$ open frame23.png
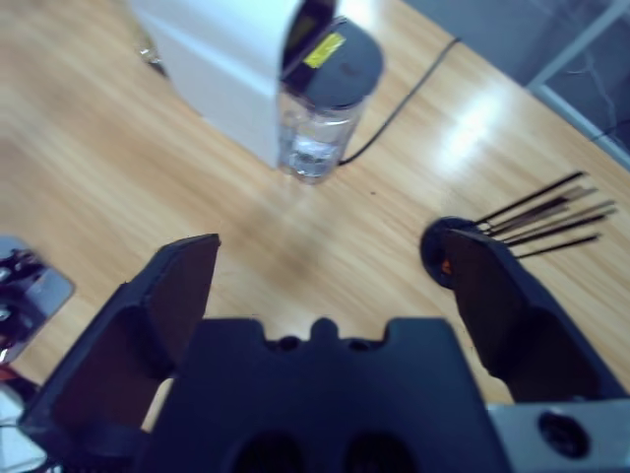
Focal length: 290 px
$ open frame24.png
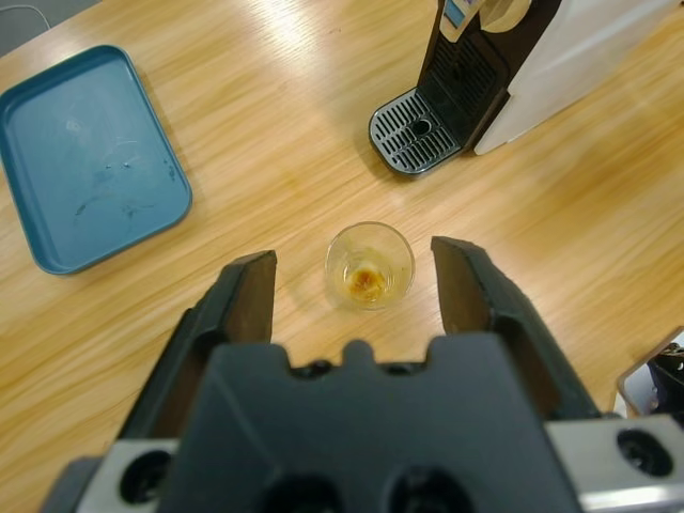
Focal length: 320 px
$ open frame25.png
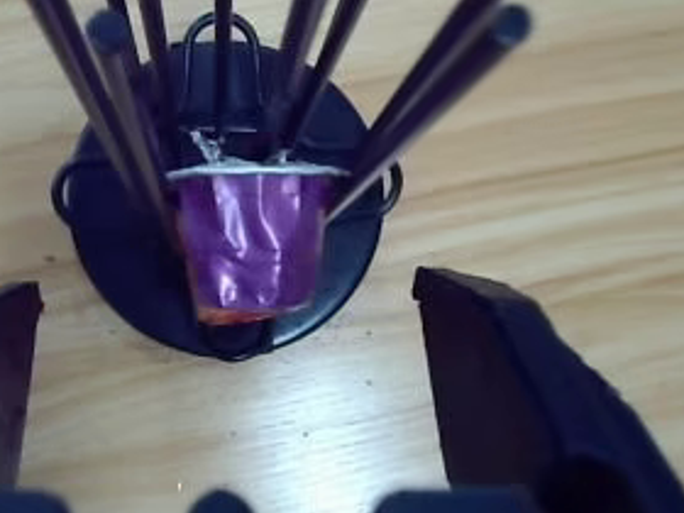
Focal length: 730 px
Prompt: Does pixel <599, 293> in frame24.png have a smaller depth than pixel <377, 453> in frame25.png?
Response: No

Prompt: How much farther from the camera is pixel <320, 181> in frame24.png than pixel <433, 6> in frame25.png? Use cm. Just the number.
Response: 6.5

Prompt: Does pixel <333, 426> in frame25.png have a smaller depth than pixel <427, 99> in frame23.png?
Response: Yes

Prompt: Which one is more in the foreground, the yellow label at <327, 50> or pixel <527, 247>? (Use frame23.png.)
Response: yellow label at <327, 50>

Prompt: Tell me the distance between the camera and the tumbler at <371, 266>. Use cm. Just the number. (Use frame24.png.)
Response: 33.2

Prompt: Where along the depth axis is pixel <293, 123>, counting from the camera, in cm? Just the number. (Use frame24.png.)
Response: 35.7

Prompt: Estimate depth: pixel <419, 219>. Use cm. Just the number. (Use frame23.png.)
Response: 43.3

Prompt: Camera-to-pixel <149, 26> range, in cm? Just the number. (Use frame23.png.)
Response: 30.0

